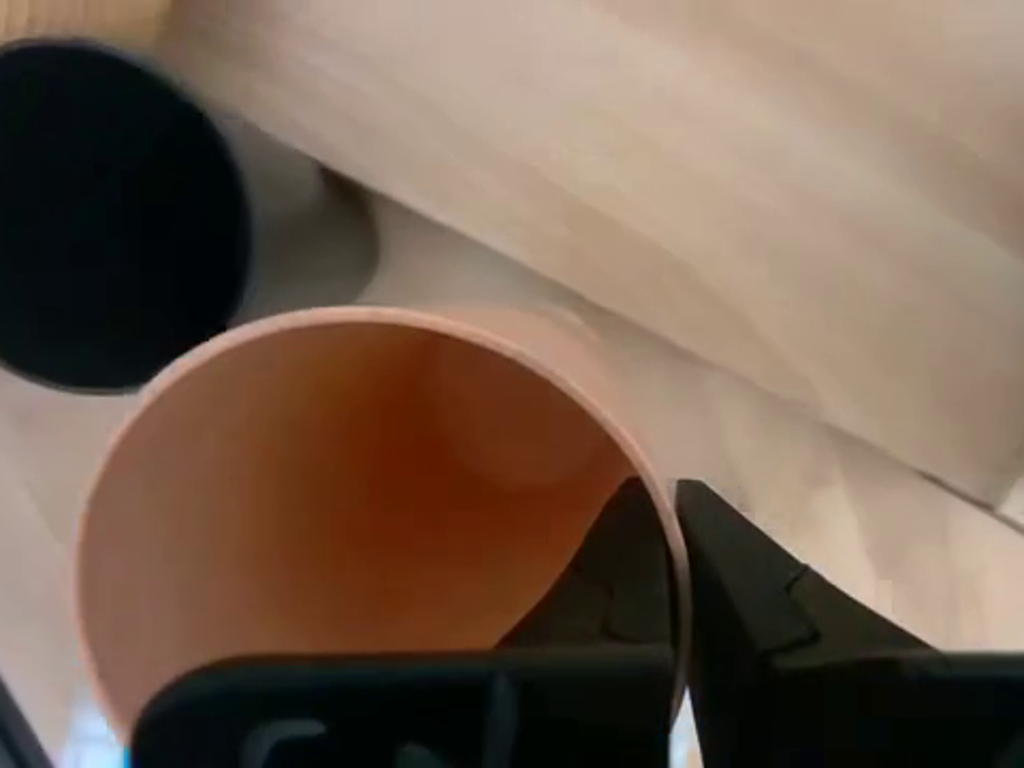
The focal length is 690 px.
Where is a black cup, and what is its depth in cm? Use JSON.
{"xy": [94, 235], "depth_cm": 15.7}
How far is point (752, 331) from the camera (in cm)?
25.2
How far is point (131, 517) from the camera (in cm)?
8.9
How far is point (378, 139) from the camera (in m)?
0.231
